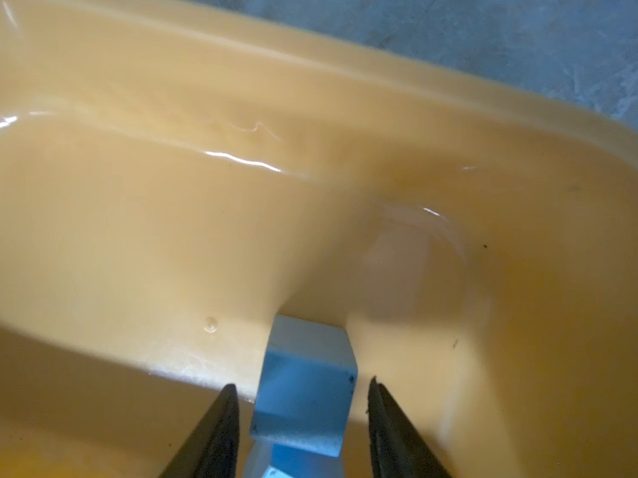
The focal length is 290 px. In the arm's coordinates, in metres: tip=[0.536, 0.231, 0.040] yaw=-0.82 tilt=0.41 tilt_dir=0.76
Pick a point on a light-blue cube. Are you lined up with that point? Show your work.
Light-blue cube: at (310, 368)
Going straight down, the gripper lands at: (298, 400)
Offset right in the picture ≈ 0.003 m
Offset up in the picture ≈ 0.014 m
Picture right, in the arm's axes = (cos(yaw), sin(yaw)) = (cos(-0.82), sin(-0.82)) = (0.682, -0.731)
Picture up, in the arm's axes = (-sin(yaw), cos(yaw)) = (0.731, 0.682)
Move = offset right · picture right + offset up · picture up = 0.003 · (0.682, -0.731) + 0.014 · (0.731, 0.682) = (0.012, 0.007) m
Goal = tip + move = (0.536, 0.231) + (0.012, 0.007) = (0.548, 0.238) m
Length of the move = √(0.012² + 0.007²) = 0.014 m
Lined up (within 0.02 m)? 0.014 < 0.02, so yes
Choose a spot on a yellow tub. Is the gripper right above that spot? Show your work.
Yellow tub: at (157, 169)
Going straight down, the gripper lands at: (298, 400)
Offset right in the picture ≈ -0.058 m
Offset up in the picture ≈ 0.075 m
Picture right, in the arm's axes = (cos(yaw), sin(yaw)) = (cos(-0.82), sin(-0.82)) = (0.682, -0.731)
Picture up, in the arm's axes = (-sin(yaw), cos(yaw)) = (0.731, 0.682)
Move = offset right · picture right + offset up · picture up = -0.058 · (0.682, -0.731) + 0.075 · (0.731, 0.682) = (0.015, 0.094) m
Goal = tip + move = (0.536, 0.231) + (0.015, 0.094) = (0.551, 0.325) m
Length of the move = √(0.015² + 0.094²) = 0.095 m
Lined up (within 0.02 m)? 0.095 ≥ 0.02, so no
